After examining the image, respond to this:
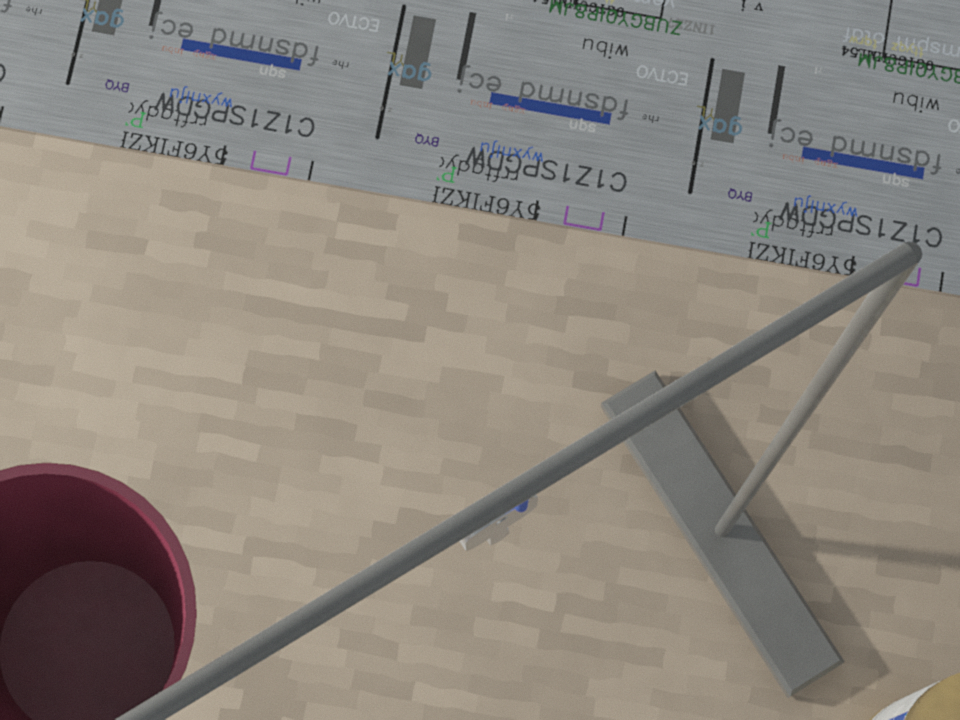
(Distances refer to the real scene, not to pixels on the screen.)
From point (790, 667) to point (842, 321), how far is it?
0.554ft

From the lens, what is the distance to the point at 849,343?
67.2 centimetres

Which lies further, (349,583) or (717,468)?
(717,468)

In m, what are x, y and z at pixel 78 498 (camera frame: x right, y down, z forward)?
(-0.109, 0.037, 0.603)

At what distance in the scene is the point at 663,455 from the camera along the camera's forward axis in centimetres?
103.2

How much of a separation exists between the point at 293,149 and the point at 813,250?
17.11 inches

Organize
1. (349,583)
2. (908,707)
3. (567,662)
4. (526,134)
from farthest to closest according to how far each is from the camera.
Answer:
1. (526,134)
2. (567,662)
3. (908,707)
4. (349,583)

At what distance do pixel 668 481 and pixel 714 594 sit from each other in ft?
0.18

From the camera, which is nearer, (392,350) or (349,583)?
(349,583)

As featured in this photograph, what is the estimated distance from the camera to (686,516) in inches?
40.36

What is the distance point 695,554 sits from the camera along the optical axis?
103.1 centimetres

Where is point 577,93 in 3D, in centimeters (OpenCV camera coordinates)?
(8.1, -22.1, 184.9)

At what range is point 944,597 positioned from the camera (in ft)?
3.38

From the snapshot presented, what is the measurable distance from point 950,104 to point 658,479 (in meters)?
0.92

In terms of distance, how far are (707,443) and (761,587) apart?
7.4 centimetres

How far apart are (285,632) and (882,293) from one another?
0.627ft

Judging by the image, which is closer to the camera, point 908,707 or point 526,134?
point 908,707

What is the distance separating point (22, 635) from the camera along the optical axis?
649mm

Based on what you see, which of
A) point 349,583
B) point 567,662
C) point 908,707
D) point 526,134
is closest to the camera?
point 349,583

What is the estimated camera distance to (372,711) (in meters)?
1.01

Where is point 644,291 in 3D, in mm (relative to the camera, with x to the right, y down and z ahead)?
(79, -33, 1063)

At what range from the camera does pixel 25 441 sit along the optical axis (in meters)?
1.04

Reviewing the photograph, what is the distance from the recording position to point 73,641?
649 millimetres
